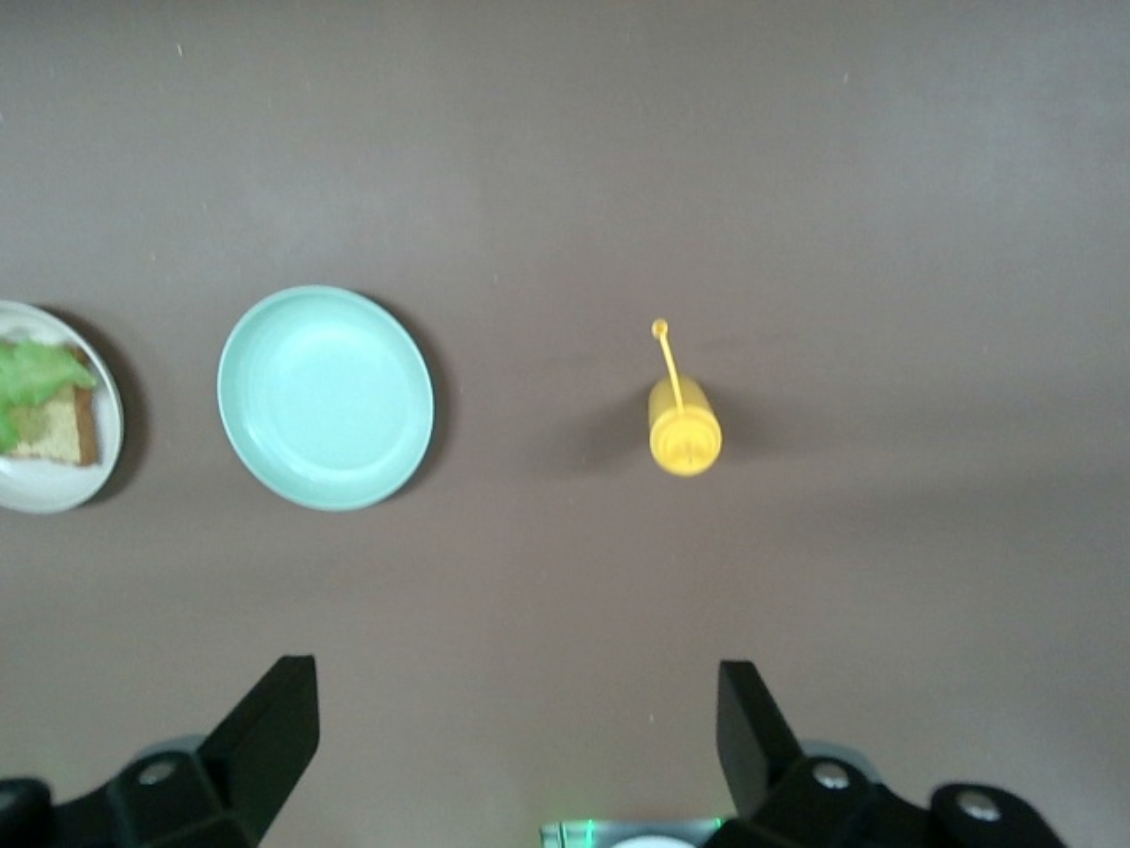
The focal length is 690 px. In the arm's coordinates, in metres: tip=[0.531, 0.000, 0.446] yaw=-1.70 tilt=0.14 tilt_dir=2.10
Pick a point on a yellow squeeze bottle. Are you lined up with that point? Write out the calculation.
Yellow squeeze bottle: at (684, 424)
Spot straight below the gripper: (608, 392)
Gap right in the image: about 0.056 m
Gap up in the image: about 0.002 m
Image right, in the arm's axes = (cos(yaw), sin(yaw)) = (cos(-1.70), sin(-1.70)) = (-0.129, -0.992)
Image up, in the arm's axes = (-sin(yaw), cos(yaw)) = (0.992, -0.129)
Move = gap right * image right + gap up * image up = 0.056 * (-0.129, -0.992) + 0.002 * (0.992, -0.129) = (-0.005, -0.056) m
Target = tip + move = (0.531, 0.000) + (-0.005, -0.056) = (0.526, -0.056) m
Length of the move = sqrt((-0.005)^2 + (-0.056)^2) = 0.056 m
Lined up (within 0.02 m)? 0.056 >= 0.02, so no
